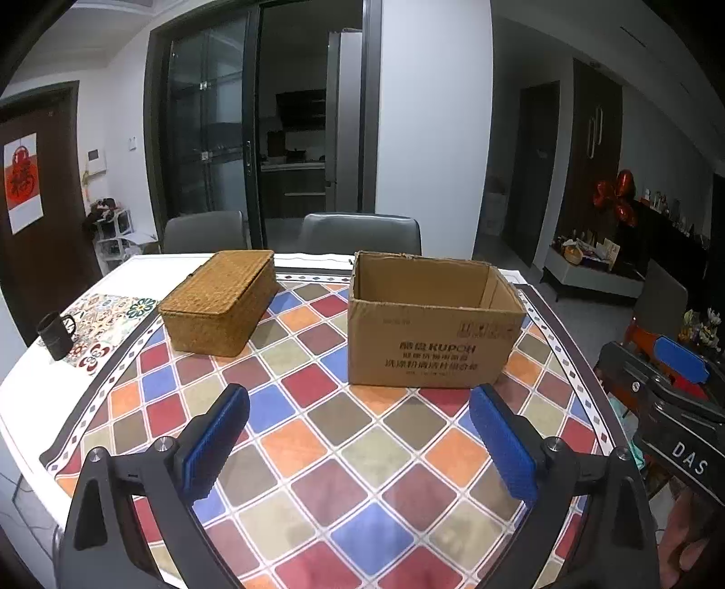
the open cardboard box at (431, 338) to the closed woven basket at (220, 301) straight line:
33.1 cm
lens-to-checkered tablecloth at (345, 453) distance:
31.1 cm
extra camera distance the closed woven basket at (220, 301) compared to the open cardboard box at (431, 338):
7.8 cm
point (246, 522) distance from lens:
22.2 cm
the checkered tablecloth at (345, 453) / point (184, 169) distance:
198.6 cm
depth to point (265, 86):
257.9 cm
